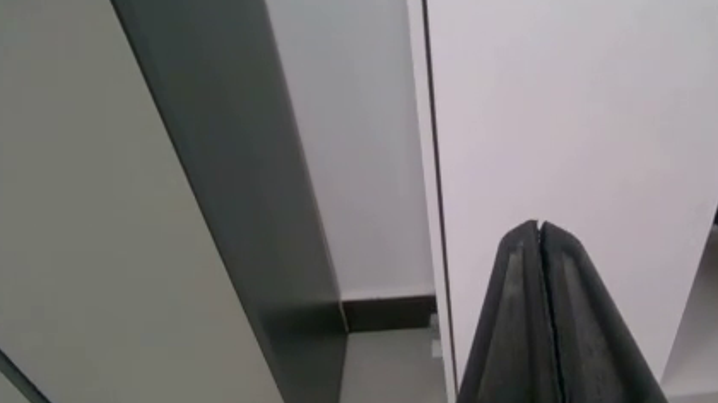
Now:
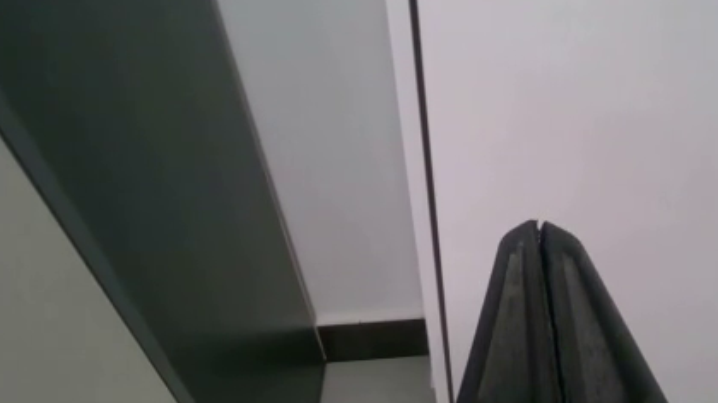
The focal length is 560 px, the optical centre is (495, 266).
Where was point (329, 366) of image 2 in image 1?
[350, 335]
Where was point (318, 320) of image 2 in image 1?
[343, 295]
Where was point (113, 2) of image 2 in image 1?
[223, 61]
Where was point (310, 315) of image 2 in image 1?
[336, 291]
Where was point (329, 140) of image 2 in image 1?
[356, 150]
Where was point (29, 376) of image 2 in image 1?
[156, 318]
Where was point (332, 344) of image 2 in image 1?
[353, 316]
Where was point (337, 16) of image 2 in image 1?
[366, 57]
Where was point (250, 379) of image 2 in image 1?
[298, 333]
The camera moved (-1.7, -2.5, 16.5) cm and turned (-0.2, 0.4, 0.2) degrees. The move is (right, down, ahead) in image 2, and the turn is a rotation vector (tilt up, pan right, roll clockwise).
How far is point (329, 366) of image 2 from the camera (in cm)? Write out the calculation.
In image 1: (350, 335)
Lens distortion: small
Without the rotation = (350, 335) rotated by (0.2, -0.4, -0.2) degrees = (346, 334)
Parallax in y = 334 - 366 = -32 px
Pixels from centre = 334 - 266 = 68 px
Depth = (focal length * move down - pixels from centre * move ahead) / parallax = (560 * (-2.5) - 68 * 16.5) / (-32) = (-1400 - 1122) / (-32) = -2522 / (-32) = 78.8 cm
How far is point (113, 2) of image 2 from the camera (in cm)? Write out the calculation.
In image 1: (223, 61)
Lens distortion: small
Without the rotation = (223, 61) rotated by (0.2, -0.4, -0.2) degrees = (217, 59)
Parallax in x = 217 - 113 = 104 px
Pixels from centre = 217 - 495 = -278 px
Depth = (focal length * move right - pixels from centre * move ahead) / parallax = (560 * (-1.7) - (-278) * 16.5) / 104 = (-952 - (-4587)) / 104 = 3635 / 104 = 35.0 cm
